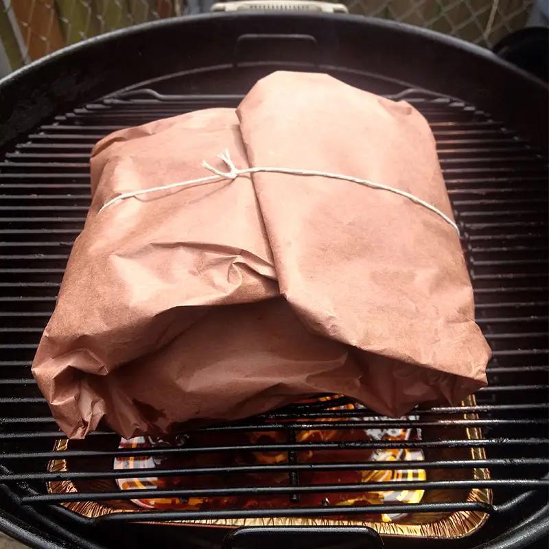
In this picture, how far from the camera is the white butcher twine (centimeters)? 64.4
Judging by the image, how wide do you think the wrapped meat package is (centimeters)? 32.6
Could you tell me the width of the white butcher twine (centimeters)? 0.3
I'm curious how long the grill grate bar @ (294, 512) is. [centimeters] 31.6
How far apart are the white butcher twine @ (278, 171) and the wrapped meat package @ (263, 267) in real space, point to point (centimeters)? 9.1
What depth does the camera see the wrapped meat package at (centimeters)? 59.9
